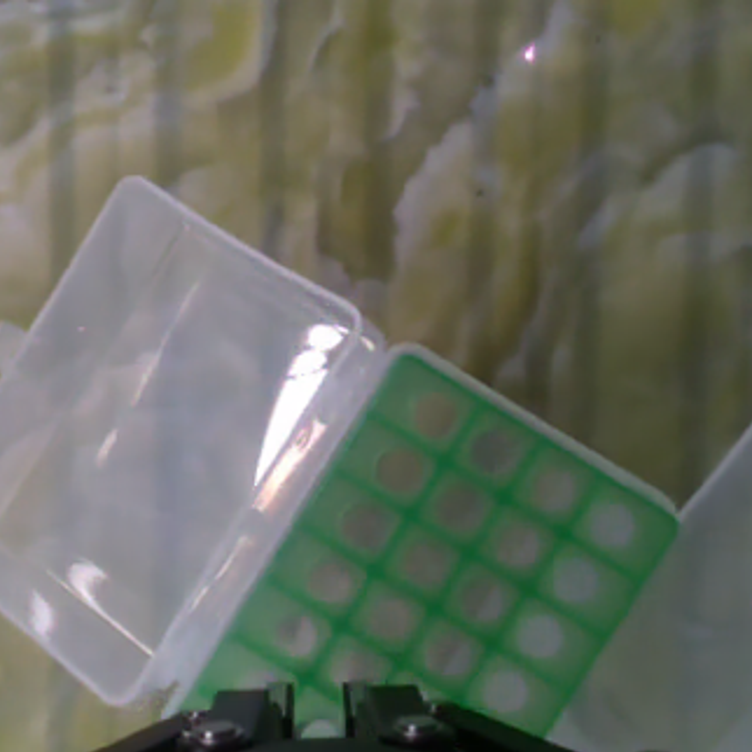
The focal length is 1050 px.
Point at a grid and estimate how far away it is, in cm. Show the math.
Location: (472, 549)
Edges: (297, 521), (574, 691)
Span in the image = √((574 - 297)² + (691 - 521)²) = 325 px
Physical span ≈ 8.3 cm
Distance from the camera = focal length · physical span / span in the image = 1050 · 8.3 / 325 = 26.8 cm
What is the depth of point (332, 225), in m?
0.40
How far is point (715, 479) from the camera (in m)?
0.39
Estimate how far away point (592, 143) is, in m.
0.39
